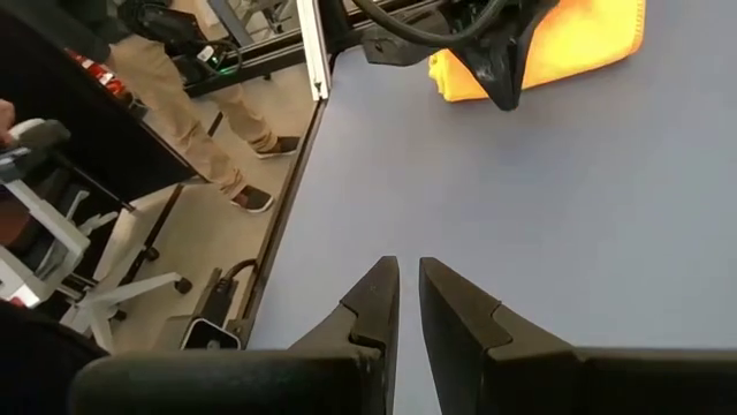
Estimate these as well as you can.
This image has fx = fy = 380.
Operator: For a straight-on approach to the cloth at (590, 30), what lateral and vertical repositioning does the gripper need first? Reply in plain English.
Robot: 16.1cm right and 8.5cm up in the tool frame.
Operator: How much further along its pointing direction must the tool tip go to reach the level of the cloth at (590, 30)? Reply in plain English.
Robot: Around 23.0cm to go.
